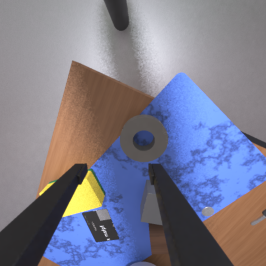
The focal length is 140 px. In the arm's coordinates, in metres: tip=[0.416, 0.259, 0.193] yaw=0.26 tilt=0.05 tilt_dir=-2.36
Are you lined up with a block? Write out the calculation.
Block: pixel (157, 239)
Spot straight below the gripper: (127, 126)
Error right in the image ≈ 0.050 m
Error up in the image ≈ -0.189 m
Image right, in the arm's axes = (cos(yaw), sin(yaw)) = (cos(0.26), sin(0.26)) = (0.966, 0.257)
Image up, in the arm's axes = (-sin(yaw), cos(yaw)) = (-0.257, 0.966)
Move = error right · image right + error up · image up = 0.050 · (0.966, 0.257) + (-0.189) · (-0.257, 0.966) = (0.097, -0.170) m
Target = tip + move = (0.416, 0.259) + (0.097, -0.170) = (0.513, 0.089) m
Distance to move = √(0.097² + (-0.170)²) = 0.196 m
Lined up (within 0.02 m)? 0.196 ≥ 0.02, so no
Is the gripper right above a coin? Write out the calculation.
Coin: pixel (208, 211)
Spot straight below the gripper: (127, 126)
Error right in the image ≈ 0.145 m
Error up in the image ≈ -0.166 m
Image right, in the arm's axes = (cos(yaw), sin(yaw)) = (cos(0.26), sin(0.26)) = (0.966, 0.257)
Image up, in the arm's axes = (-sin(yaw), cos(yaw)) = (-0.257, 0.966)
Move = error right · image right + error up · image up = 0.145 · (0.966, 0.257) + (-0.166) · (-0.257, 0.966) = (0.183, -0.123) m
Target = tip + move = (0.416, 0.259) + (0.183, -0.123) = (0.599, 0.136) m
Distance to move = √(0.183² + (-0.123)²) = 0.220 m
Lined up (within 0.02 m)? 0.220 ≥ 0.02, so no
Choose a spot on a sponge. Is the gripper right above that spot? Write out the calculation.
Sponge: pixel (84, 195)
Spot straight below the gripper: (127, 126)
Error right in the image ≈ -0.069 m
Error up in the image ≈ -0.111 m
Image right, in the arm's axes = (cos(yaw), sin(yaw)) = (cos(0.26), sin(0.26)) = (0.966, 0.257)
Image up, in the arm's axes = (-sin(yaw), cos(yaw)) = (-0.257, 0.966)
Move = error right · image right + error up · image up = -0.069 · (0.966, 0.257) + (-0.111) · (-0.257, 0.966) = (-0.038, -0.125) m
Target = tip + move = (0.416, 0.259) + (-0.038, -0.125) = (0.378, 0.134) m
Distance to move = √((-0.038)² + (-0.125)²) = 0.131 m
Lined up (within 0.02 m)? 0.131 ≥ 0.02, so no
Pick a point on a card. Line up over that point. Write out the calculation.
Card: pixel (100, 225)
Spot straight below the gripper: (127, 126)
Error right in the image ≈ -0.057 m
Error up in the image ≈ -0.216 m
Image right, in the arm's axes = (cos(yaw), sin(yaw)) = (cos(0.26), sin(0.26)) = (0.966, 0.257)
Image up, in the arm's axes = (-sin(yaw), cos(yaw)) = (-0.257, 0.966)
Move = error right · image right + error up · image up = -0.057 · (0.966, 0.257) + (-0.216) · (-0.257, 0.966) = (0.000, -0.223) m
Target = tip + move = (0.416, 0.259) + (0.000, -0.223) = (0.416, 0.036) m
Distance to move = √(0.000² + (-0.223)²) = 0.223 m
Lined up to begin with (within 0.02 m)? 0.223 ≥ 0.02, so no
